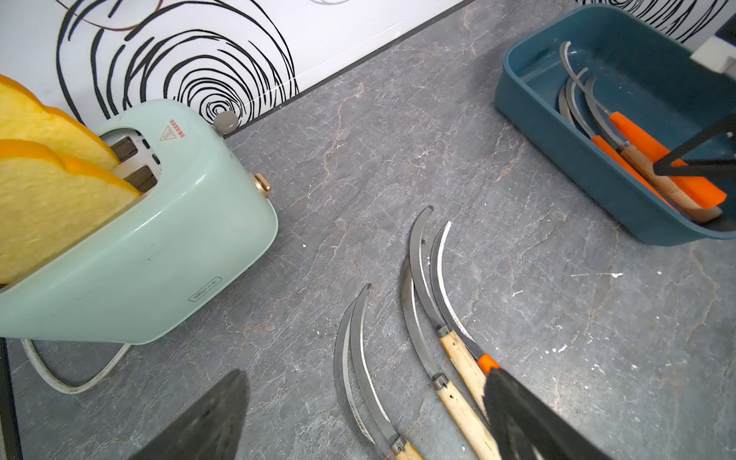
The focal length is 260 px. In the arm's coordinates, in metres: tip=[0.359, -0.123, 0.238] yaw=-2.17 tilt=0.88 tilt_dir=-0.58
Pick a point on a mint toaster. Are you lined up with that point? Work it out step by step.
Mint toaster: pixel (159, 239)
Spot straight below the gripper: (371, 360)
Error right in the picture ~ -0.177 m
Error up in the picture ~ 0.091 m
Picture right, in the arm's axes = (cos(yaw), sin(yaw)) = (cos(-2.17), sin(-2.17)) = (-0.564, -0.826)
Picture up, in the arm's axes = (-sin(yaw), cos(yaw)) = (0.826, -0.564)
Move = error right * picture right + error up * picture up = -0.177 * (-0.564, -0.826) + 0.091 * (0.826, -0.564) = (0.175, 0.095) m
Target = tip + move = (0.359, -0.123) + (0.175, 0.095) = (0.534, -0.028) m
Length of the move = sqrt(0.175**2 + 0.095**2) = 0.199 m
Lined up (within 0.02 m)? 0.199 >= 0.02, so no
